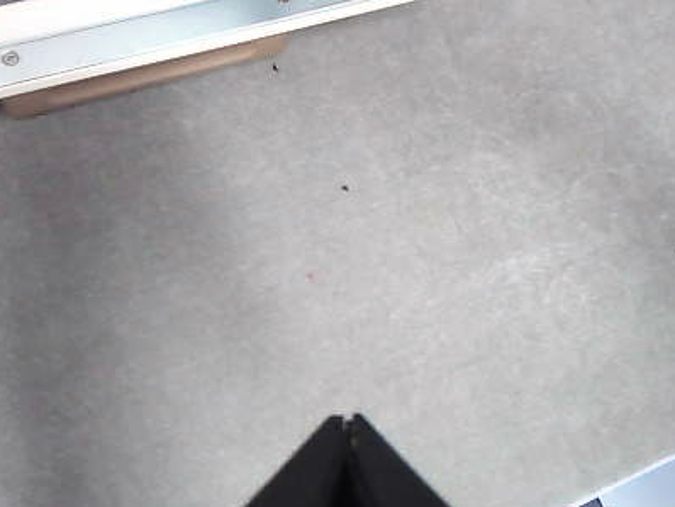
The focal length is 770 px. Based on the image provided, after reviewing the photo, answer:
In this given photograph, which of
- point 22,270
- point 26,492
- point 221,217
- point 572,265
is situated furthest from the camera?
point 572,265

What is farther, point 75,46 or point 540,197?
point 540,197

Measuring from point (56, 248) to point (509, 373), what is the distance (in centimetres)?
21.9

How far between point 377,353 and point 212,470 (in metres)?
0.092

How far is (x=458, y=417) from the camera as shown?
36.0 cm

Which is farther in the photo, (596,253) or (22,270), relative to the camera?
(596,253)

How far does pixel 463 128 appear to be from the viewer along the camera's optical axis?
0.407 meters

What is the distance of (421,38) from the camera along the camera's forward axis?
0.418m

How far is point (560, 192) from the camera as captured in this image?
0.407 m

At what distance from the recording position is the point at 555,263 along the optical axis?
15.51 inches

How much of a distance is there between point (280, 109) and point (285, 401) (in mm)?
146

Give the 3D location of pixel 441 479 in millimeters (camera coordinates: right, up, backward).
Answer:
(48, -104, -350)

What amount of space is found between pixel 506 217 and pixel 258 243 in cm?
12.9

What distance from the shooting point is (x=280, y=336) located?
1.165 feet

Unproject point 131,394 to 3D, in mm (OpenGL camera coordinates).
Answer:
(-90, -61, -335)

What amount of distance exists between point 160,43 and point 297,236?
10.6 cm

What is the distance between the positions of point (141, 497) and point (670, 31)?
0.383 m

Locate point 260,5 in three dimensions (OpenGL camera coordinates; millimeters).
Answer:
(-35, 112, -354)

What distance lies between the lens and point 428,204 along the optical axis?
39.0 centimetres

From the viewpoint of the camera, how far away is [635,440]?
37.4 cm

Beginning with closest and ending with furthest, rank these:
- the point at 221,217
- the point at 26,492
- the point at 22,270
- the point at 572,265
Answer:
the point at 26,492, the point at 22,270, the point at 221,217, the point at 572,265

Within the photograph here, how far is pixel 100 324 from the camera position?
1.118 ft
